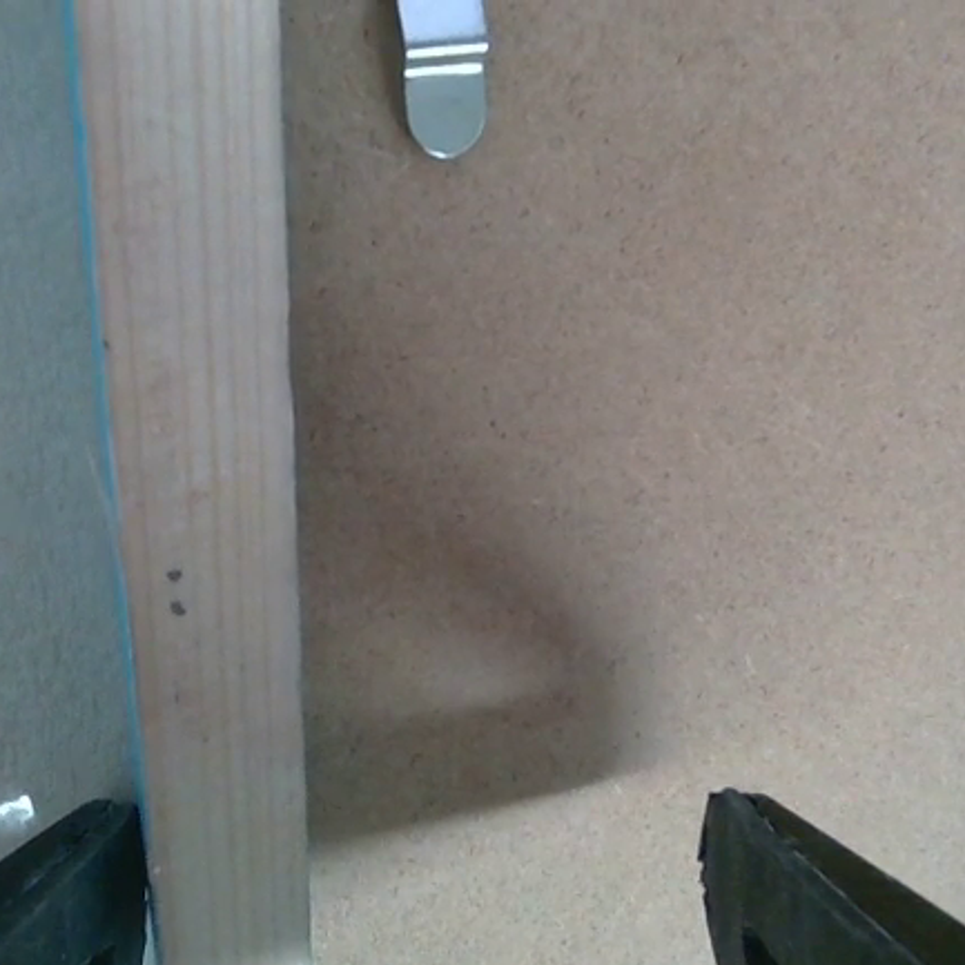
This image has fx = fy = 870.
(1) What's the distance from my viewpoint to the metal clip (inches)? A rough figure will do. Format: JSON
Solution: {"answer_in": 3}
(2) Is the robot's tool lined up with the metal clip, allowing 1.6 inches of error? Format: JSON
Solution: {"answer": false}
